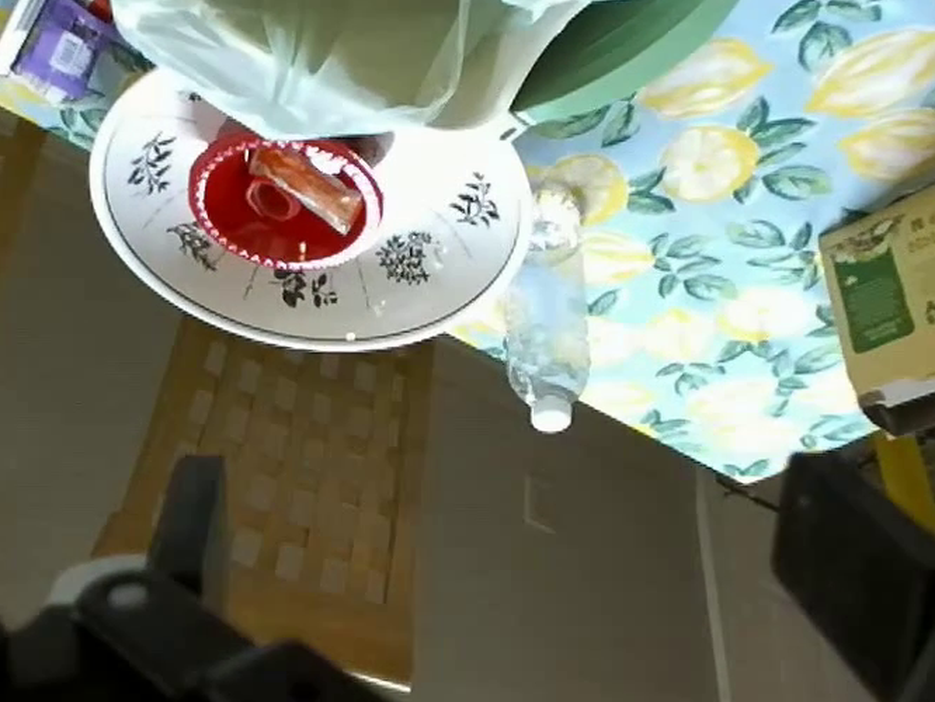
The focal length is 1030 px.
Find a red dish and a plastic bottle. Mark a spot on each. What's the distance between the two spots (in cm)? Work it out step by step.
Red dish: pixel (260, 222), depth: about 84.1 cm
Plastic bottle: pixel (548, 315), depth: about 82.6 cm
Offset in the image plane: about 24.4 cm
Depth offset = 84.1 - 82.6 = 1.5 cm
Distance = sqrt(offset in the image plane^2 + depth offset^2) = sqrt(24.4^2 + 1.5^2) = 24.4 cm
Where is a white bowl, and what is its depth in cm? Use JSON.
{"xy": [134, 208], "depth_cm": 81.1}
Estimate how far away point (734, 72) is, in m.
0.717
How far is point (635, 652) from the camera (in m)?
2.196
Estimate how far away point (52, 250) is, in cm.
166.5
